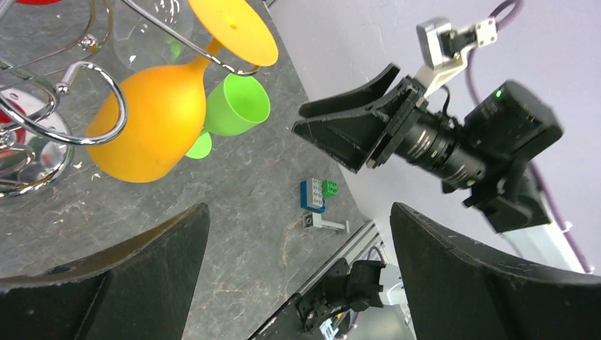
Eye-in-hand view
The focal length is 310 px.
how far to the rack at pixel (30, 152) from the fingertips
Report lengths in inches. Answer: About 15.2 in from the rack at pixel (30, 152).
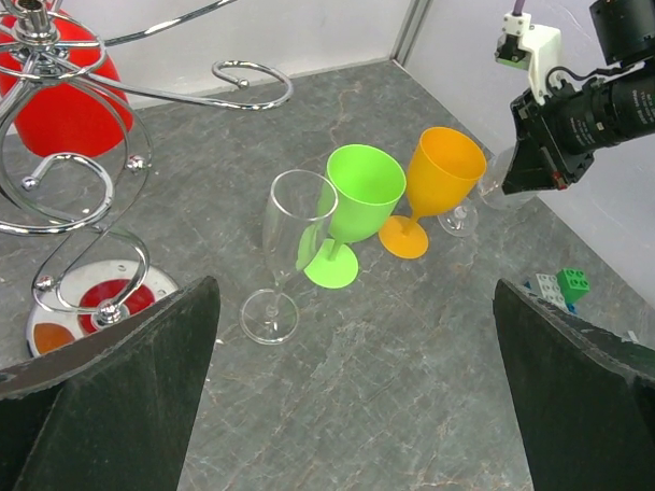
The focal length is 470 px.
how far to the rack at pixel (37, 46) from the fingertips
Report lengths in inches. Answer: About 8.0 in from the rack at pixel (37, 46).
